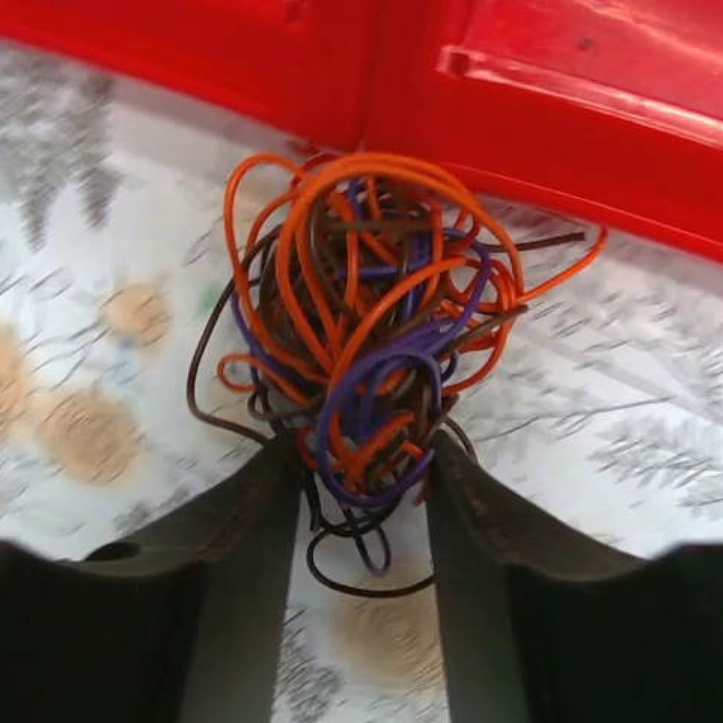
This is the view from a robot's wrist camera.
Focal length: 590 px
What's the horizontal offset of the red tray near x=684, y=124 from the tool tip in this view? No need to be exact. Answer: right: 2 inches
